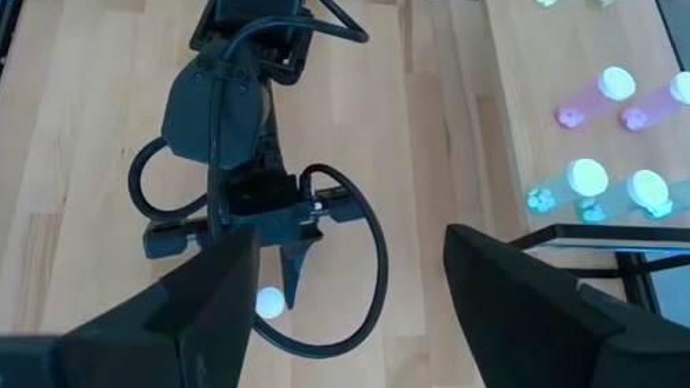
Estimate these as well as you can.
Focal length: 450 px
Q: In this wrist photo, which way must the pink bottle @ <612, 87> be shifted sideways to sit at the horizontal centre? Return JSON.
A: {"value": "left"}
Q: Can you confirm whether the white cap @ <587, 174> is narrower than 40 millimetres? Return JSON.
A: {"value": true}
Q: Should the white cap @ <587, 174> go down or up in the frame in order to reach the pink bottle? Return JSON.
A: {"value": "up"}
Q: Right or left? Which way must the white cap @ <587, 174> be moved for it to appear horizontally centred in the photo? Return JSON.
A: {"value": "left"}
